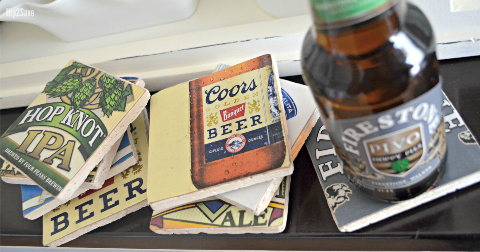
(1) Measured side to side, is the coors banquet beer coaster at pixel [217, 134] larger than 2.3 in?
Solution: yes
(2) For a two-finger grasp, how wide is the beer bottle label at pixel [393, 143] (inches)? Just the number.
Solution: 2.3
